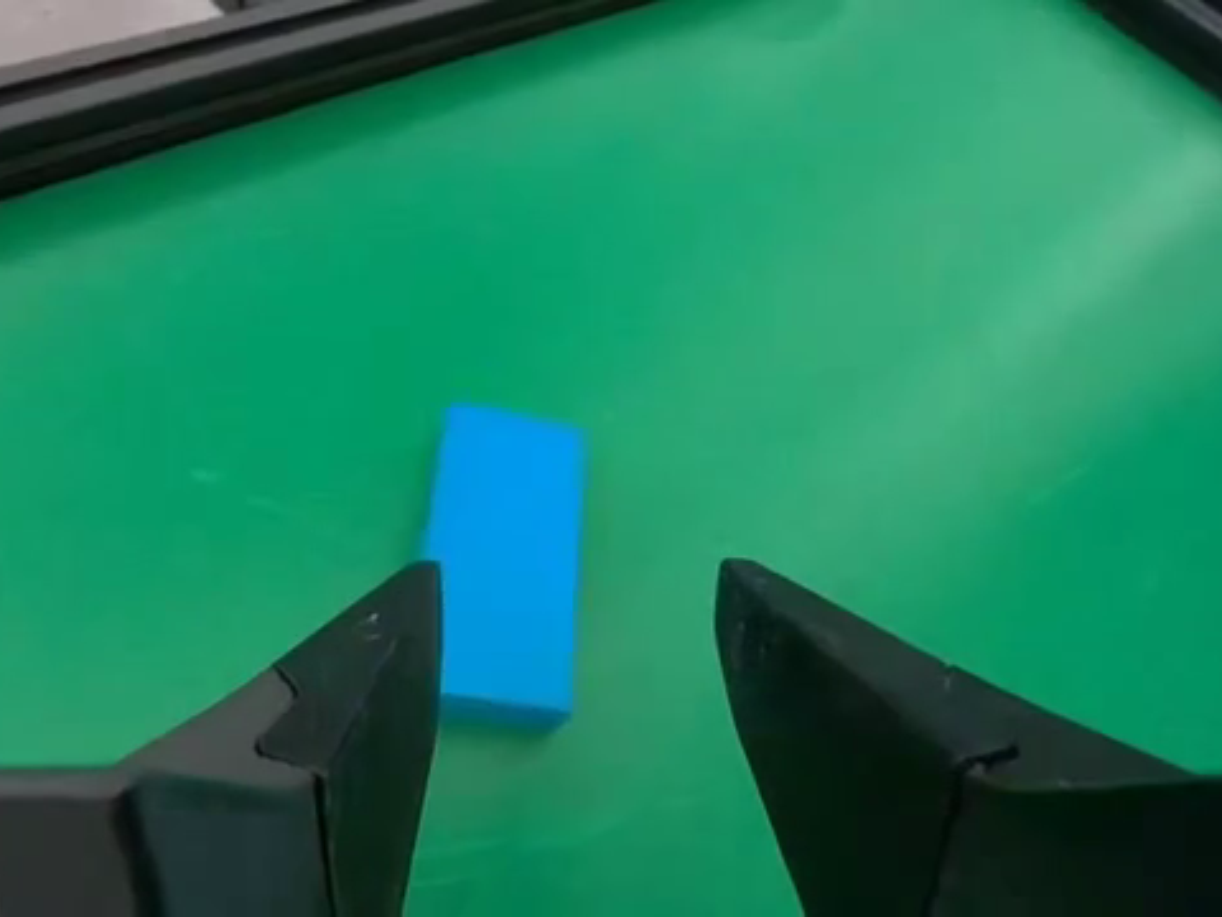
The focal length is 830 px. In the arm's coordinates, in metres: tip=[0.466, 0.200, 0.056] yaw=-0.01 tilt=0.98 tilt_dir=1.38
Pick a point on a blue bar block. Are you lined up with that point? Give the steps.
Blue bar block: at (510, 561)
Spot straight below the gripper: (505, 698)
Offset right in the image ≈ 0.001 m
Offset up in the image ≈ 0.025 m
Image right, in the arm's axes = (cos(yaw), sin(yaw)) = (cos(-0.01), sin(-0.01)) = (1.000, -0.010)
Image up, in the arm's axes = (-sin(yaw), cos(yaw)) = (0.010, 1.000)
Move = offset right * image right + offset up * image up = 0.001 * (1.000, -0.010) + 0.025 * (0.010, 1.000) = (0.001, 0.025) m
Goal = tip + move = (0.466, 0.200) + (0.001, 0.025) = (0.467, 0.225) m
Distance to move = sqrt(0.001^2 + 0.025^2) = 0.025 m
Lined up (within 0.02 m)? 0.025 >= 0.02, so no
